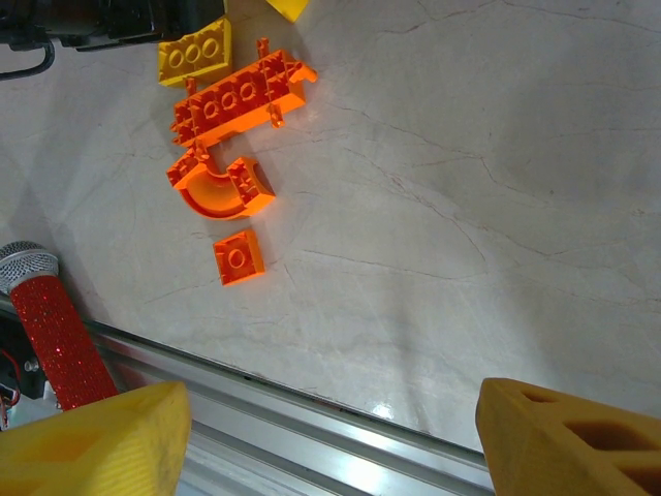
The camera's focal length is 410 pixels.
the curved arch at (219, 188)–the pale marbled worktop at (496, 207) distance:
19 centimeters
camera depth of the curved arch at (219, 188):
29 centimeters
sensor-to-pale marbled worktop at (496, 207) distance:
22 centimeters
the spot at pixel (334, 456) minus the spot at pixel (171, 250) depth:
-6 centimeters
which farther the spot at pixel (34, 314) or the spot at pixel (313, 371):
the spot at pixel (34, 314)
